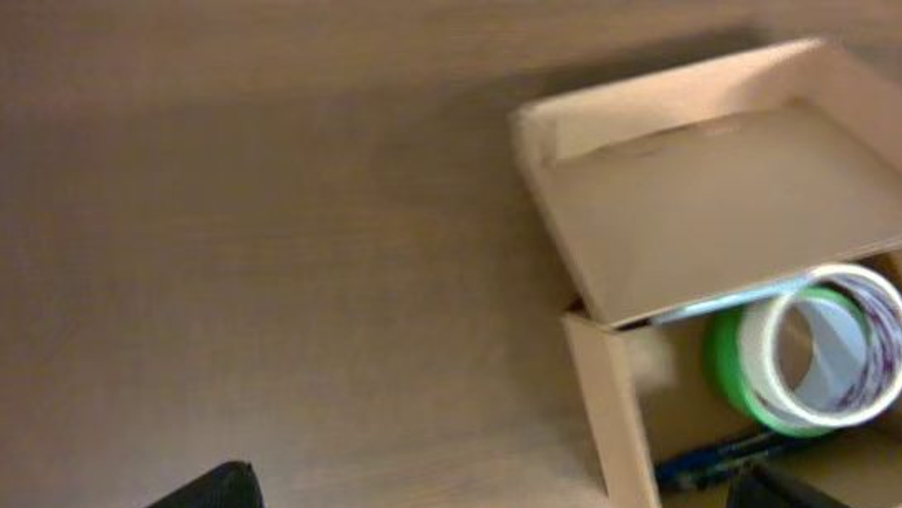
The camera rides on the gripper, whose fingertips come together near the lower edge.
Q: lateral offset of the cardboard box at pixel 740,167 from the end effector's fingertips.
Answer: right: 138 millimetres
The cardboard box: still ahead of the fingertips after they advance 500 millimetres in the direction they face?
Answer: no
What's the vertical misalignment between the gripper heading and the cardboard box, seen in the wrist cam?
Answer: up: 4 millimetres
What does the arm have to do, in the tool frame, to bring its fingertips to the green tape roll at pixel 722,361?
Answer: right: 135 millimetres; down: 108 millimetres; forward: 209 millimetres
